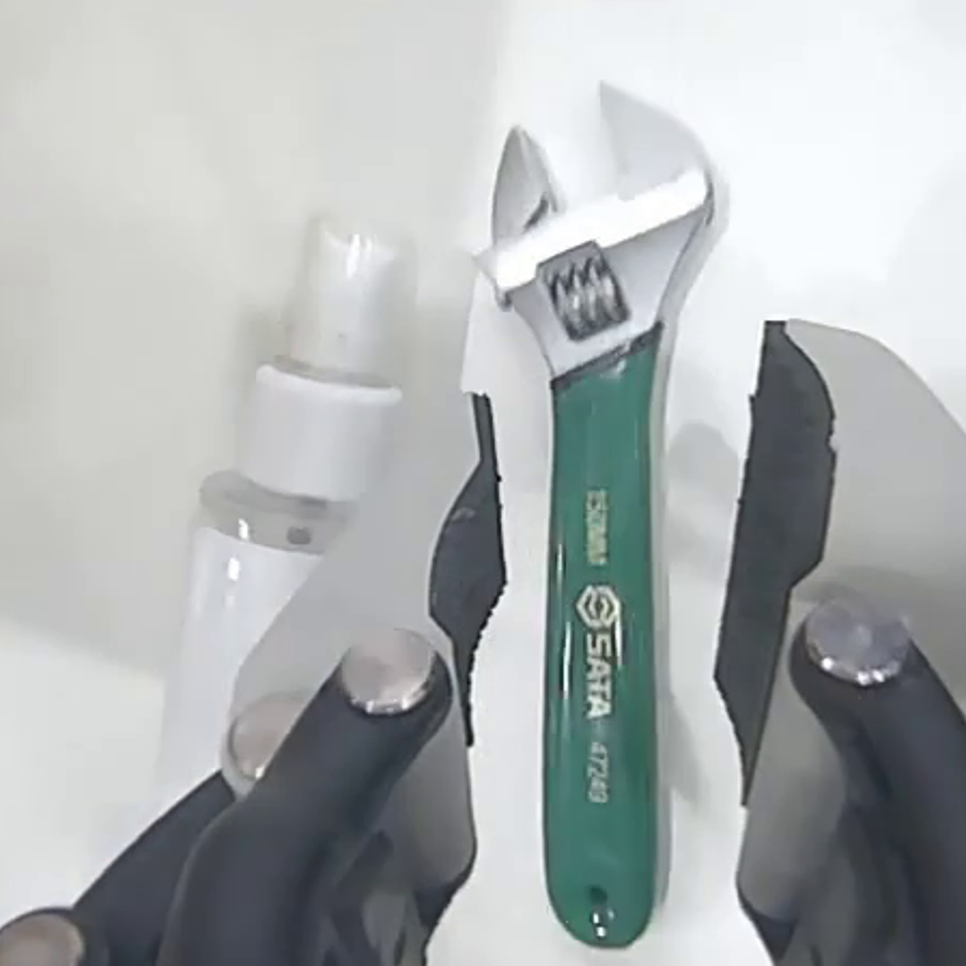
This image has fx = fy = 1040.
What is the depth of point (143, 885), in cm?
7.8
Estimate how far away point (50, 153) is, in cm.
20.8
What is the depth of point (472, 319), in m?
0.191
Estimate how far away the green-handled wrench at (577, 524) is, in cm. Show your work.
Real size ≈ 15.0 cm
Endpoints: (550, 905), (609, 89)
Size in pixels = √((609 − 550)² + (905 − 89)²) = 818 px
Distance = focal length × real size ÷ size in pixels = 1040 × 15.0 ÷ 818 = 19.1 cm
